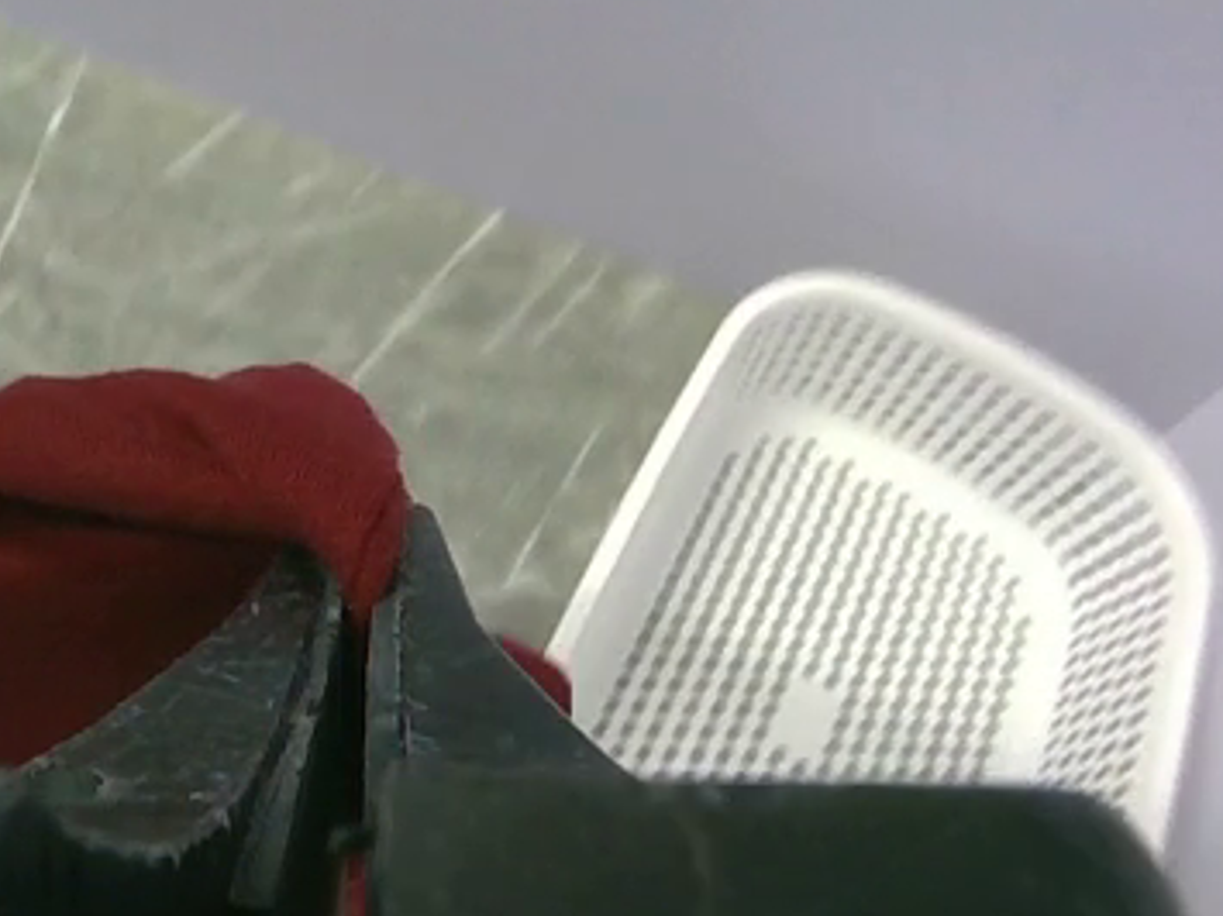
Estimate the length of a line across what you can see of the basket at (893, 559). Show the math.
Real span ≈ 26.4 cm
Edges: (620, 506), (1206, 588)
Span in the image = sqrt((1206 - 620)^2 + (588 - 506)^2) = 592 px
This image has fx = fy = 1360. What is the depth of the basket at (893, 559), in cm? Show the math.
Depth = focal length * real span / span in the image = 1360 * 26.4 / 592 = 60.6 cm
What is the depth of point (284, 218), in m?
0.708
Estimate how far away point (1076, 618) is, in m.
0.642
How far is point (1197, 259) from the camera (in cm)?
59.9
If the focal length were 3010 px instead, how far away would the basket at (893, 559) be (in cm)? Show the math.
Depth = focal length * real span / span in the image = 3010 * 26.4 / 592 = 134.2 cm
